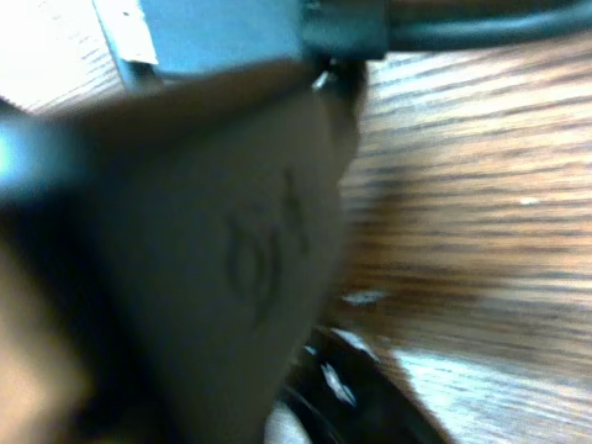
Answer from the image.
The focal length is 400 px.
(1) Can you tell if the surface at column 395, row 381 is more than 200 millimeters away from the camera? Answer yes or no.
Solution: no
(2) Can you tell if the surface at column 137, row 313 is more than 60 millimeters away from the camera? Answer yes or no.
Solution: no
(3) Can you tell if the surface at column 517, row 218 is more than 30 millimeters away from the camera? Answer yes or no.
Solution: yes
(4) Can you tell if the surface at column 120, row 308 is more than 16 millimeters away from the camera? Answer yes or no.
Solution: yes
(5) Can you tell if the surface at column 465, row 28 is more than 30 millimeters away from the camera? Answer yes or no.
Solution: yes
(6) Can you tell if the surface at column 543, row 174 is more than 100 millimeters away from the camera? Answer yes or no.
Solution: no
